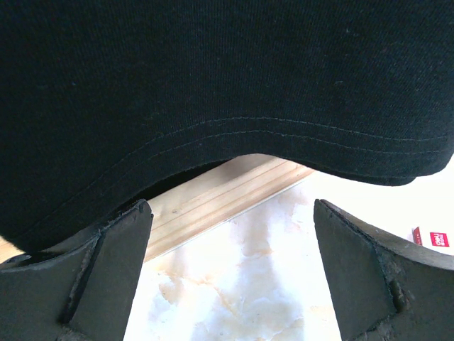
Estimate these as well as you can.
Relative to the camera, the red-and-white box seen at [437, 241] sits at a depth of 7.4in.
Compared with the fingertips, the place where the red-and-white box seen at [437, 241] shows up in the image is lower.
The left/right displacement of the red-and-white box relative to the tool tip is 5.6in to the right.
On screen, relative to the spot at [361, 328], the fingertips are higher.
